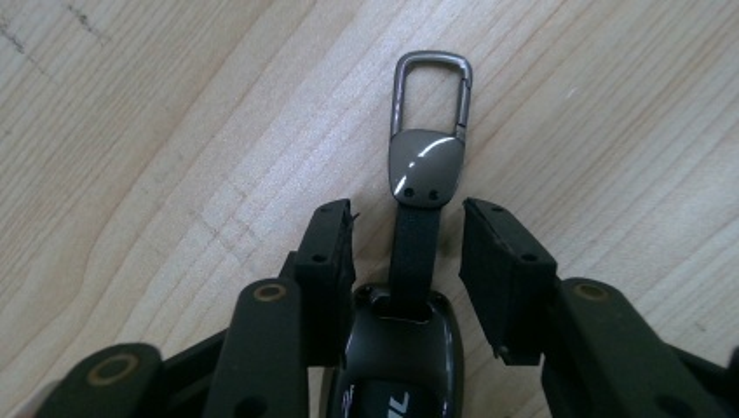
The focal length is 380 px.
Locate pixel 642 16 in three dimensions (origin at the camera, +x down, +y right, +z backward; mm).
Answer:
(-53, 74, -102)

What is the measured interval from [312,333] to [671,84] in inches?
4.57

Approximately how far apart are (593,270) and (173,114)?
137 millimetres

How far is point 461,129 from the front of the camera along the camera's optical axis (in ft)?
0.351

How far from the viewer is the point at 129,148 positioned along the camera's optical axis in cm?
11.9

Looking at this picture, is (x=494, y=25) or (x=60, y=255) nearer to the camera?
(x=494, y=25)

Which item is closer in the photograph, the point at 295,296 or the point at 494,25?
the point at 295,296

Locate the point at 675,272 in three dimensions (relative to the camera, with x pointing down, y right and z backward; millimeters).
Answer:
(19, 91, -111)

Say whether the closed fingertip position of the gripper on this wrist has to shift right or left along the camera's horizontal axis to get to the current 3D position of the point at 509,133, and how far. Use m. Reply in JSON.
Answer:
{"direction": "right", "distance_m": 0.031}

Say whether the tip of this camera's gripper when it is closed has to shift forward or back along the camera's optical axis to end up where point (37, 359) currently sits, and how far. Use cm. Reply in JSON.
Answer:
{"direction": "forward", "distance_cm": 2.0}

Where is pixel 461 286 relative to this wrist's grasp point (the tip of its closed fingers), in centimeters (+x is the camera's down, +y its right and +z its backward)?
(1.7, 1.9, -0.4)

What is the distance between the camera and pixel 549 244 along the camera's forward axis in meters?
0.113

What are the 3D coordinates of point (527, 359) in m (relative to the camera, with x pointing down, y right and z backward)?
(0.031, 0.032, -0.077)

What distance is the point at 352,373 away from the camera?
90 millimetres

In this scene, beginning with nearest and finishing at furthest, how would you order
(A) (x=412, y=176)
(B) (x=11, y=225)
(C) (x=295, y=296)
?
(C) (x=295, y=296) → (A) (x=412, y=176) → (B) (x=11, y=225)

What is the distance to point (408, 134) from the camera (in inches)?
4.15

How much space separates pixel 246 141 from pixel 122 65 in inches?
1.76

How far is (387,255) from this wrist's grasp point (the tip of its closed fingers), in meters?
0.009

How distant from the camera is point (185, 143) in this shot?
0.385ft

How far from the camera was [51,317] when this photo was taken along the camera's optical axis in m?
0.131

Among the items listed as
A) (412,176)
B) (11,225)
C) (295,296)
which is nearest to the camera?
(295,296)

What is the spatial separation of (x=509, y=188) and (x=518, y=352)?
5.1 centimetres

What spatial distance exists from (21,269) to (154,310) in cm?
4.8

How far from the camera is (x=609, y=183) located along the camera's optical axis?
109mm

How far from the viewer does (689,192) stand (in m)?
0.108

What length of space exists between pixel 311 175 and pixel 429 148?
0.122 ft

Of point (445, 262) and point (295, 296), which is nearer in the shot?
point (295, 296)
